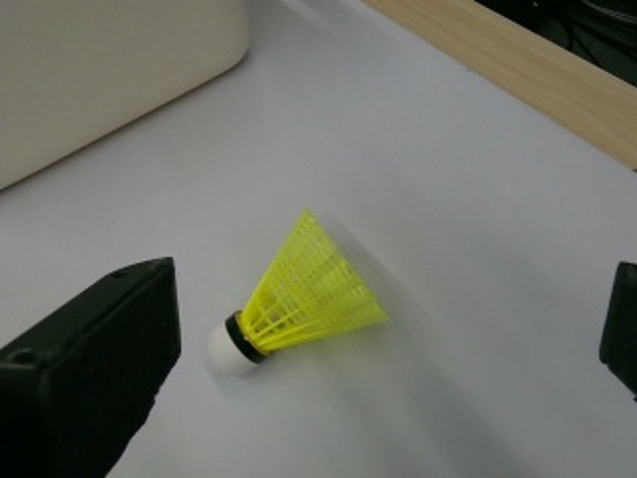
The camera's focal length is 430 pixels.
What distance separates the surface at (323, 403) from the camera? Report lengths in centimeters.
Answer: 20.1
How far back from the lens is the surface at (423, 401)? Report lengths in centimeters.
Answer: 19.5
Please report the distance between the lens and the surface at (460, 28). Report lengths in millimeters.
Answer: 365
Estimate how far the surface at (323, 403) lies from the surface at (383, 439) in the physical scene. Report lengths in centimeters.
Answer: 3.1
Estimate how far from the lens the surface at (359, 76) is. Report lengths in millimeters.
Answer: 315
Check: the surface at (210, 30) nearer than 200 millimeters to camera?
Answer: No
